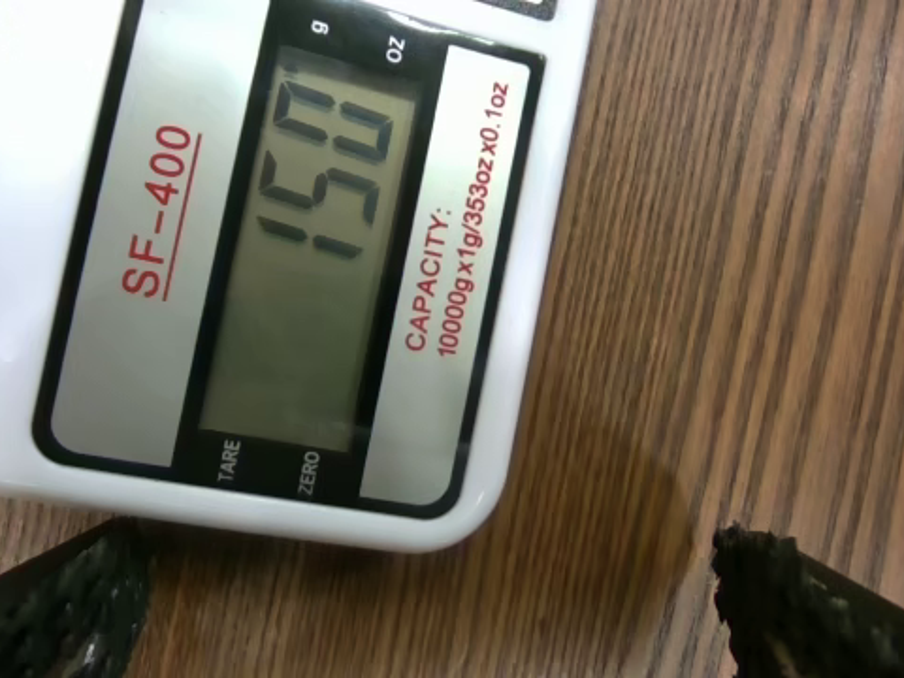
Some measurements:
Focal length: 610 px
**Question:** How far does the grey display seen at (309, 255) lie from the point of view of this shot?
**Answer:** About 8.2 cm.

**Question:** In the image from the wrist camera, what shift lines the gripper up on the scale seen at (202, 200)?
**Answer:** 3.1 cm left, then 5.4 cm up.

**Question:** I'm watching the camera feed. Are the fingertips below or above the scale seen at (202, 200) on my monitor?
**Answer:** Below.

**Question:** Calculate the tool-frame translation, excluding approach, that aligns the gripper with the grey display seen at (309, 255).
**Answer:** 1.8 cm left, then 4.6 cm up.

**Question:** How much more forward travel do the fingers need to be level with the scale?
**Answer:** About 0.8 cm.

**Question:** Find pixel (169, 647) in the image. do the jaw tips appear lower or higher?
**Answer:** Higher.

